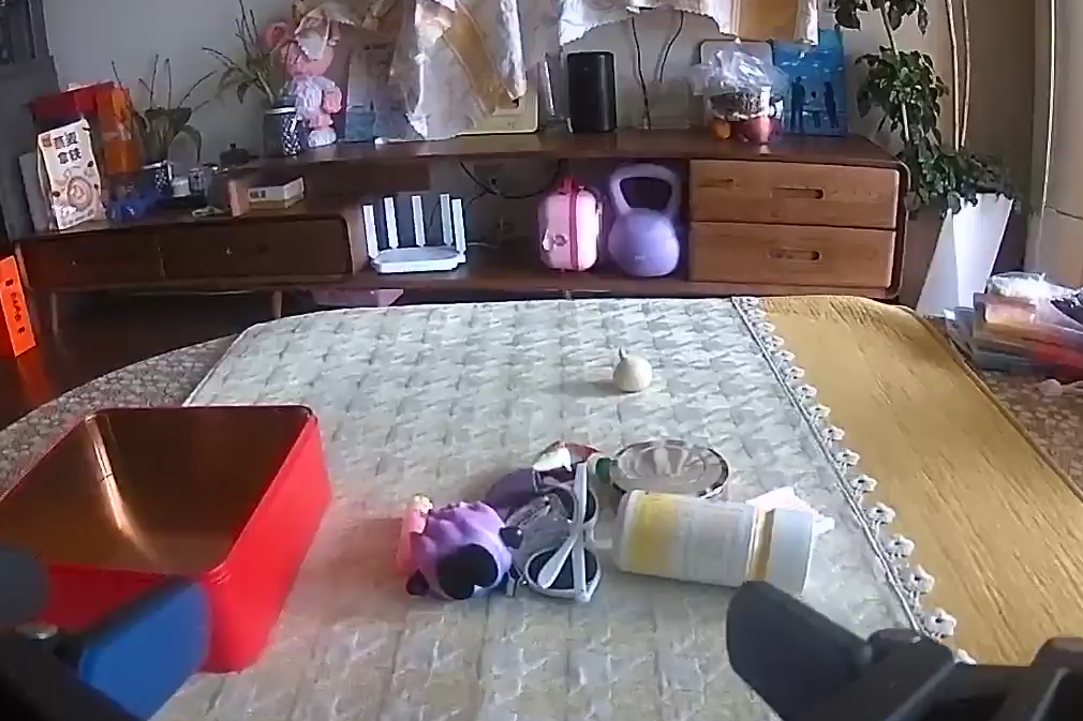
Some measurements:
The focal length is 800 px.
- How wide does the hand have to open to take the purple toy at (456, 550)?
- approximately 6.1 centimetres
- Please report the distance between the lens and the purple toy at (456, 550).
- approximately 40.8 centimetres
